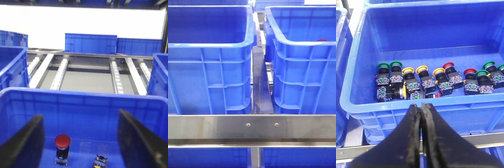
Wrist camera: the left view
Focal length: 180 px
The red button @ [62, 142]: still ahead of the fingertips after they advance 50 cm in the direction they face? Format: JSON
=> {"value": false}
In the image from the wrist camera, what shift lines the gripper up on the red button @ [62, 142] in cm? No need to be exact. Format: JSON Count left and up as positive.
=> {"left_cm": 4, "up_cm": -23}
